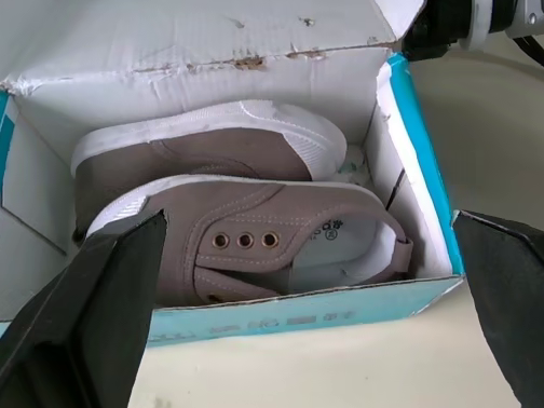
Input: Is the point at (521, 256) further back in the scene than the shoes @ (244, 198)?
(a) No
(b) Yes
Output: a
